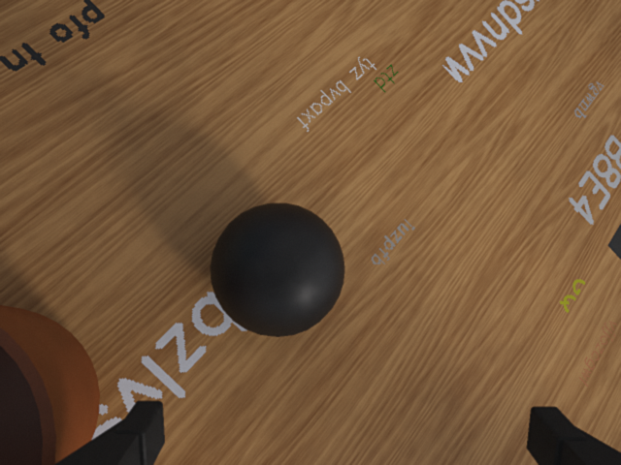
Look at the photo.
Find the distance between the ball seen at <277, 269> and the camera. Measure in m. around 0.168 metres
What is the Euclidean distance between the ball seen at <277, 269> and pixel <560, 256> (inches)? around 8.3 inches
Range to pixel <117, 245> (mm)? around 206 millimetres
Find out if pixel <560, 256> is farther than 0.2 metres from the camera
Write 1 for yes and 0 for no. 1
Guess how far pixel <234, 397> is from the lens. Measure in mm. around 208 millimetres
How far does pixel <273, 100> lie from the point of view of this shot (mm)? around 247 millimetres
